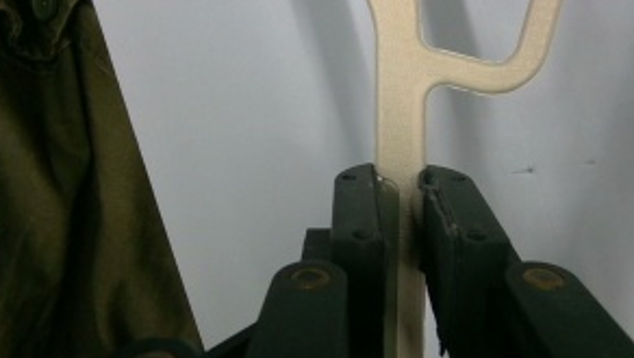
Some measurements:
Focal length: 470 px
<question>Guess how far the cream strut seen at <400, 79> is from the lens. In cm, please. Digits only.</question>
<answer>8.9</answer>
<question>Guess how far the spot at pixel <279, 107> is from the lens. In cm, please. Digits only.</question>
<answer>15.3</answer>
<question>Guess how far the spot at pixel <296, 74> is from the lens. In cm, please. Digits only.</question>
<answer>15.0</answer>
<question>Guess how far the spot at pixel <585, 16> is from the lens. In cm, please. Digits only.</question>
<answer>12.5</answer>
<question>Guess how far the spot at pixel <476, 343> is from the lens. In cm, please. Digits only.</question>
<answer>7.5</answer>
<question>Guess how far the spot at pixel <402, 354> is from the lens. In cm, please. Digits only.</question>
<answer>9.4</answer>
